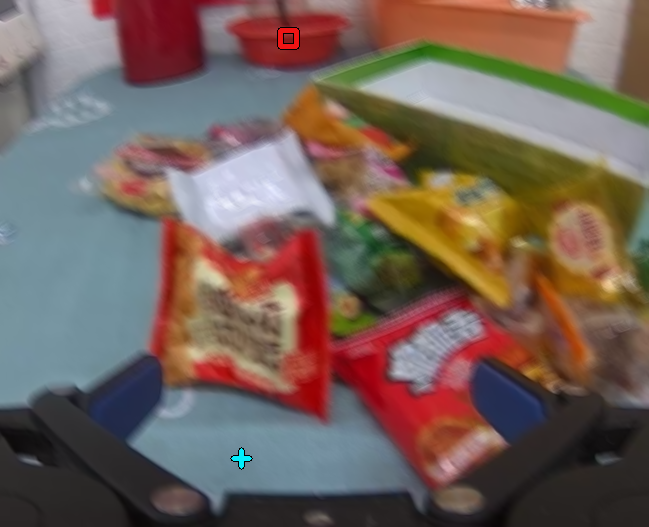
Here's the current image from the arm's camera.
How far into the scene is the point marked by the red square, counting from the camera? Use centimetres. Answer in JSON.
{"value_cm": 59.4}
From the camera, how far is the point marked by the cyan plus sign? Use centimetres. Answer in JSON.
{"value_cm": 19.4}
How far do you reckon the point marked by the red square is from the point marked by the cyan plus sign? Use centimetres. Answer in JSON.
{"value_cm": 55.9}
